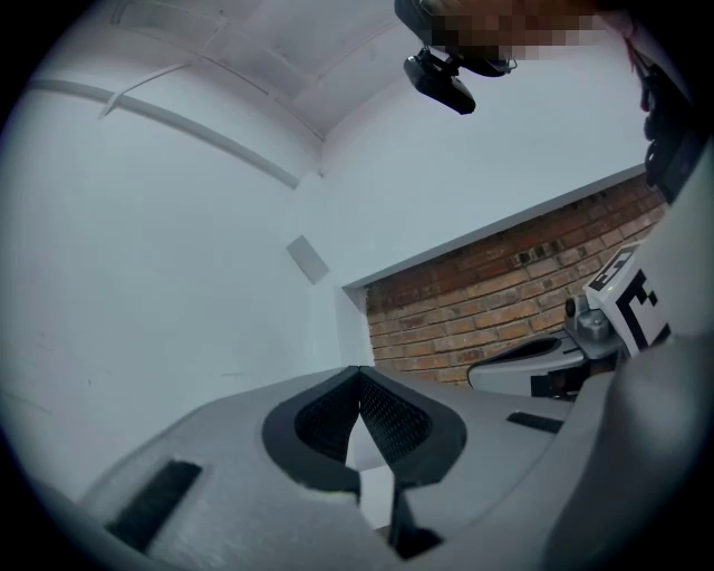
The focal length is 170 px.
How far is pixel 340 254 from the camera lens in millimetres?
836

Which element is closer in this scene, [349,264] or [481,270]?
[481,270]

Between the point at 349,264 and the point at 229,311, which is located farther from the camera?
the point at 349,264

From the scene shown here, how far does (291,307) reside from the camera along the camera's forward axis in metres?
0.723

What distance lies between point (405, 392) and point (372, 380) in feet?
0.076

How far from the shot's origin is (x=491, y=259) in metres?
0.539

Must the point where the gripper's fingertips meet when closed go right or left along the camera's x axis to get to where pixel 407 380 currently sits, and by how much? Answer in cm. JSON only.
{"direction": "right", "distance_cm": 2.1}

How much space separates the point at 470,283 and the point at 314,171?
128.0cm

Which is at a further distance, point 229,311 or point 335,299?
point 335,299

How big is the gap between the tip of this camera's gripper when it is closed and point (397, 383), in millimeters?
32

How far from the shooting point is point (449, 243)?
54.1 centimetres

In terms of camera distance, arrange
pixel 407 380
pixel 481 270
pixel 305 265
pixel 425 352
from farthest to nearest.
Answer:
pixel 305 265
pixel 425 352
pixel 481 270
pixel 407 380

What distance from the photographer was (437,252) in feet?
1.957

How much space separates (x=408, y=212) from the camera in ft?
2.106

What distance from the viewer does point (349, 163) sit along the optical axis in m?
0.995

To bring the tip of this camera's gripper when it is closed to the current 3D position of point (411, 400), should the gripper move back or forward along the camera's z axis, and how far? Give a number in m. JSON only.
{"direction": "back", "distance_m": 0.047}

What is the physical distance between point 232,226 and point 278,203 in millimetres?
332

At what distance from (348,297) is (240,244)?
1.782ft

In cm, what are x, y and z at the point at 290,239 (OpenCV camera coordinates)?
(-32.0, -21.4, 77.1)

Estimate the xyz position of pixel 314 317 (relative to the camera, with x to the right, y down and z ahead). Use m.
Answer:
(-0.205, 0.164, 0.784)

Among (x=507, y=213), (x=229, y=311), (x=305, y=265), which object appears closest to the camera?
(x=507, y=213)

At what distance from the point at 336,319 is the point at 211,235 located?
24.38 inches

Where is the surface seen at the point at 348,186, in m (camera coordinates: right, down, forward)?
(-0.049, -0.584, 0.933)

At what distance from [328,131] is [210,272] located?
182.6cm

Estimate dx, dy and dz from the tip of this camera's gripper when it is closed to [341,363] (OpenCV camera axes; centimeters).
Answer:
(-6.8, 27.4, 53.8)

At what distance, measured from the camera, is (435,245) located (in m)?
0.551

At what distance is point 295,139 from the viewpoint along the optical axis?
3.503 feet
